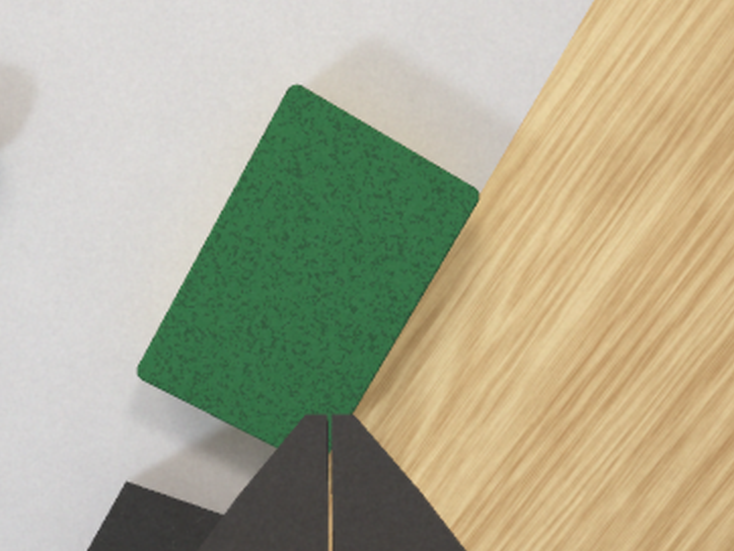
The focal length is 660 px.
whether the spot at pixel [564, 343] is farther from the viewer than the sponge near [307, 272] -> Yes.
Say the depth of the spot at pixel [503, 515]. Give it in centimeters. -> 24.9cm.
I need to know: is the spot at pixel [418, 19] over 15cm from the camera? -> Yes.
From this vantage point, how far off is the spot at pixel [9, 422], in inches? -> 8.9in.
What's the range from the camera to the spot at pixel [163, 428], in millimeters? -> 231mm.
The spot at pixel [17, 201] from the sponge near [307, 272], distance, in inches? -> 4.0in.
